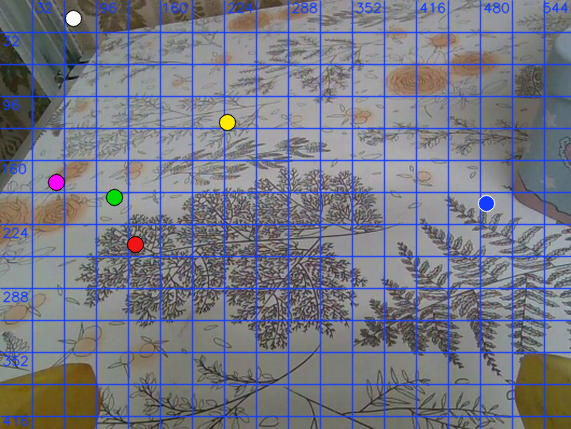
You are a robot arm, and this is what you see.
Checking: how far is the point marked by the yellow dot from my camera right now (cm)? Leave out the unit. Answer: 28.6
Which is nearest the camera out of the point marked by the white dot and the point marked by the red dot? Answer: point marked by the red dot
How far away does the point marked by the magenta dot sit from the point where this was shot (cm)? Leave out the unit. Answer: 27.5
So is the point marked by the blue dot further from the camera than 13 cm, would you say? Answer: Yep
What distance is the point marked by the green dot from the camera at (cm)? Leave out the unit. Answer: 25.4
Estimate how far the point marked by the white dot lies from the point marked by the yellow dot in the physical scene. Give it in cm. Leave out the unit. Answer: 27.0
